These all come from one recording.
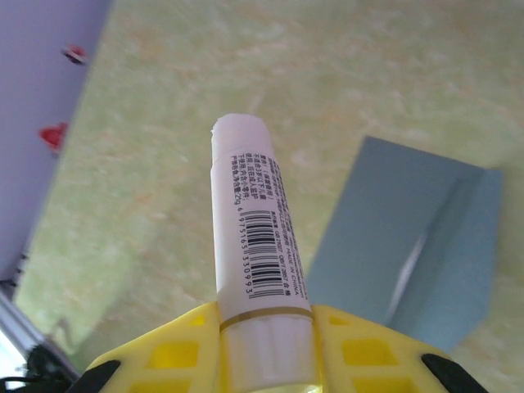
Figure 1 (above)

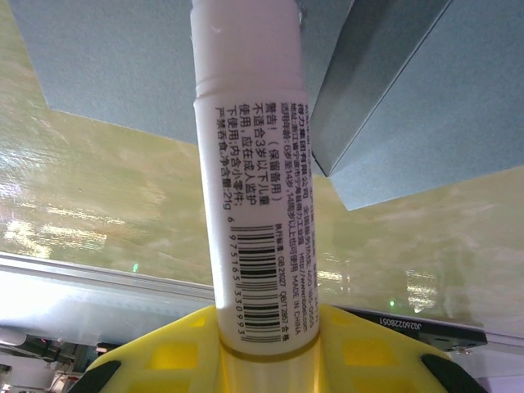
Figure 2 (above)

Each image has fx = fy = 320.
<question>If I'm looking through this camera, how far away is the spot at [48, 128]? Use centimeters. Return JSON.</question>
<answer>{"value_cm": 13.0}</answer>
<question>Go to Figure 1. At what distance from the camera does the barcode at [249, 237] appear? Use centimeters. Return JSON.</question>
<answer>{"value_cm": 8.4}</answer>
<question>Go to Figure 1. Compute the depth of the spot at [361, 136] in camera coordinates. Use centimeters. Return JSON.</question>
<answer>{"value_cm": 33.0}</answer>
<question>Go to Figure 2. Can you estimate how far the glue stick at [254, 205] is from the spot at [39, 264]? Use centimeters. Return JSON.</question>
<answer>{"value_cm": 29.8}</answer>
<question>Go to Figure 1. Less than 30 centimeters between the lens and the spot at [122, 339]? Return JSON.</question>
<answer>{"value": false}</answer>
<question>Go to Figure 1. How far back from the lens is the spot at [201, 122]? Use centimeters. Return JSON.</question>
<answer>{"value_cm": 44.1}</answer>
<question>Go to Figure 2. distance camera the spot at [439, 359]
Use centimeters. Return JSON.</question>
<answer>{"value_cm": 6.2}</answer>
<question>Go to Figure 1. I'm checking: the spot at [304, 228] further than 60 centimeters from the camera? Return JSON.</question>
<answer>{"value": false}</answer>
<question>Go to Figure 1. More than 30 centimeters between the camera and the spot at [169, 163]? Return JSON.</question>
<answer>{"value": true}</answer>
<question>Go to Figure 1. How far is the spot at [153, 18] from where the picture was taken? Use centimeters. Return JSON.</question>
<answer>{"value_cm": 53.1}</answer>
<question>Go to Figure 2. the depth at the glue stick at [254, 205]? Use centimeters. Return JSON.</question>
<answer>{"value_cm": 6.7}</answer>
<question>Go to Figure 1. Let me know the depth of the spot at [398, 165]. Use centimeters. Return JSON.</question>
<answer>{"value_cm": 30.8}</answer>
